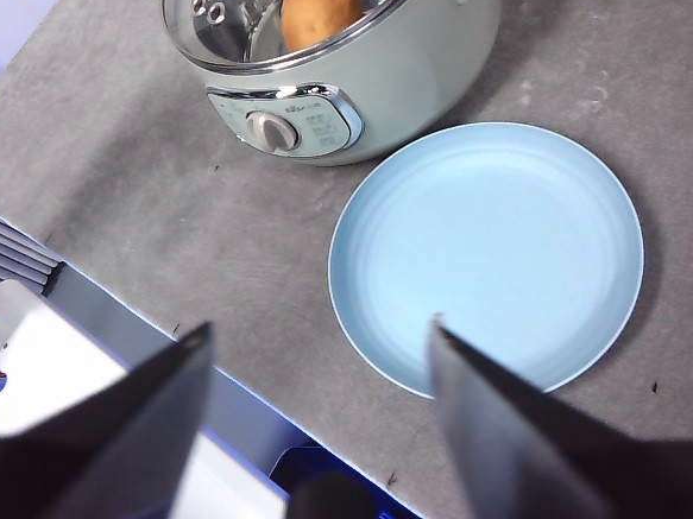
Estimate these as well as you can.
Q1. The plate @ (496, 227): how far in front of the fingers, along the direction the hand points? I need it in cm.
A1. Approximately 23.5 cm.

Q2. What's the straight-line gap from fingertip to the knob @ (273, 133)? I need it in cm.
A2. I'd put it at 27.4 cm.

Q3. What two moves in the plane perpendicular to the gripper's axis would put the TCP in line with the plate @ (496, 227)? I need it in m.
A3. Move 0.122 m to the right and 0.060 m down.

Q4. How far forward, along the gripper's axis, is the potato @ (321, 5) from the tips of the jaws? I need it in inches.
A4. Around 12.5 in to go.

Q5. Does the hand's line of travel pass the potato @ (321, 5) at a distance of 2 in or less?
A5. no

